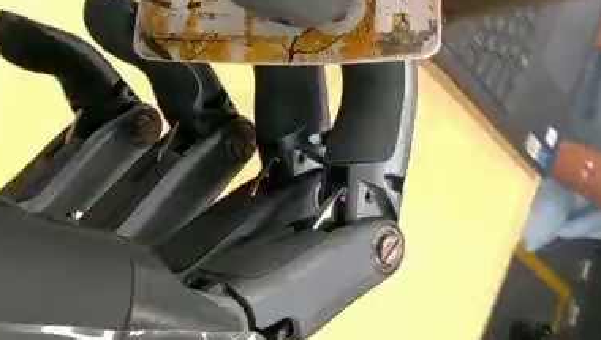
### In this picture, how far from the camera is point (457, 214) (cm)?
56.3

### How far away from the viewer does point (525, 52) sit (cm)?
58.4

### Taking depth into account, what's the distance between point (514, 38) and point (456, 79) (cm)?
9.1

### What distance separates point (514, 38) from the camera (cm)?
56.5

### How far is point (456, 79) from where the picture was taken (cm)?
51.5

